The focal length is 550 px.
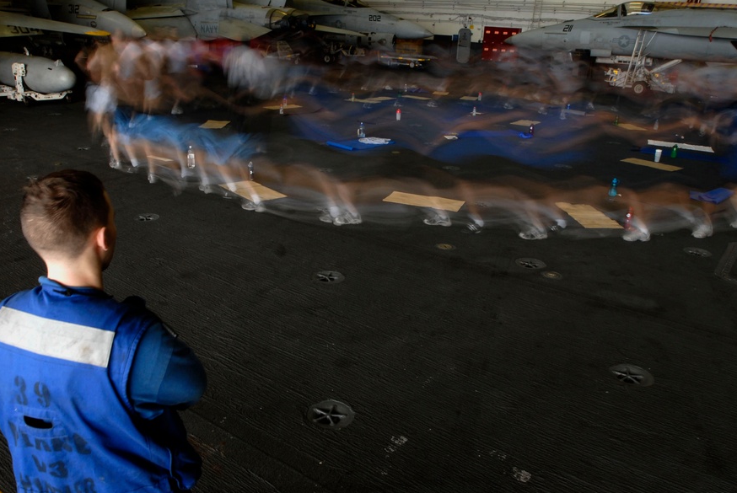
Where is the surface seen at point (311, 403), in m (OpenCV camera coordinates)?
(-0.35, 0.96, 3.34)

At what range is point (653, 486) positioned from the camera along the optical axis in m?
2.83

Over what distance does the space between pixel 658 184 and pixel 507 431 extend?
6675 mm

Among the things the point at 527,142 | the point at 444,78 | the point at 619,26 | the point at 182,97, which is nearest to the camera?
the point at 527,142

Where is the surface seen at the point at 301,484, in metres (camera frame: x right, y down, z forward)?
(-0.34, 1.19, 2.73)

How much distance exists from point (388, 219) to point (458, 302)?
2.13 meters

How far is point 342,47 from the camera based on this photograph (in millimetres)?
23948

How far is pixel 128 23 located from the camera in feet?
54.6

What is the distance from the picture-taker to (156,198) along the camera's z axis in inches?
269

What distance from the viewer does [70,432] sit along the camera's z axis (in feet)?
4.65

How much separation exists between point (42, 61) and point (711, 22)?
1814 cm

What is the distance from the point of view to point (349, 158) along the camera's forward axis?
9.22m

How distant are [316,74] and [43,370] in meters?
20.2

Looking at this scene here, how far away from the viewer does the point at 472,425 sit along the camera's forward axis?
10.5ft

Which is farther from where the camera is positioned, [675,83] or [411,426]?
[675,83]

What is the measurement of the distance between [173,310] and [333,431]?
1883 mm

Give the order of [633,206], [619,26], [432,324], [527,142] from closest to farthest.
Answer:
[432,324] < [633,206] < [527,142] < [619,26]

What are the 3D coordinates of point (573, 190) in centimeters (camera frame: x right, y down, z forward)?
(296, -81, 803)

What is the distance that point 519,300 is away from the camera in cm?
474

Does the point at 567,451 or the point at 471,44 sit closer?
the point at 567,451

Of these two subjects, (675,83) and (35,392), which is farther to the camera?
(675,83)

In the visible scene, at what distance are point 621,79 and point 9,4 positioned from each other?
19059 millimetres

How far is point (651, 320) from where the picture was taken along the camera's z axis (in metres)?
4.51
